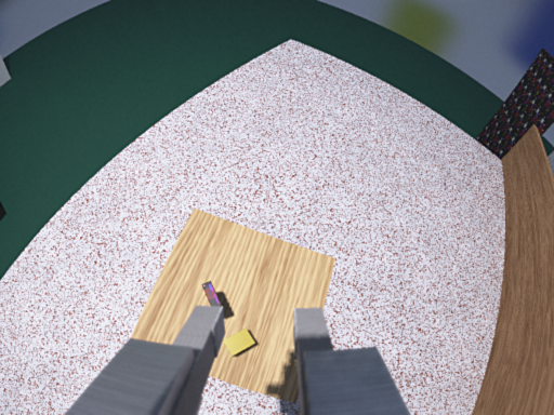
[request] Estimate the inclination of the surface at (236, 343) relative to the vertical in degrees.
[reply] About 90 degrees
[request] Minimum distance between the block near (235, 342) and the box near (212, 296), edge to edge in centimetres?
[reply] About 4.1 centimeters
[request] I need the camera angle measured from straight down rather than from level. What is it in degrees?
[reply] About 32 degrees
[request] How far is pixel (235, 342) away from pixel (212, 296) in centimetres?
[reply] About 8.6 centimeters
